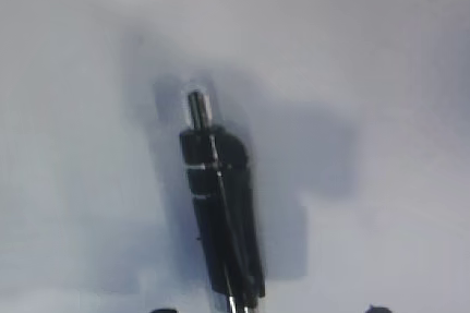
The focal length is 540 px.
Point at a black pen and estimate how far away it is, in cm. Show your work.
Pixel: (214, 153)
Endpoints: (214, 293), (263, 283)
Apparent span = √((263 − 214)² + (293 − 283)²) = 50 px
Physical span ≈ 1.3 cm
Depth = focal length × physical span / apparent span = 540 × 1.3 / 50 = 14.0 cm
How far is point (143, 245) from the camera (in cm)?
14.3
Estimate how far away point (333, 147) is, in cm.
14.0
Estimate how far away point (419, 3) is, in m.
0.131
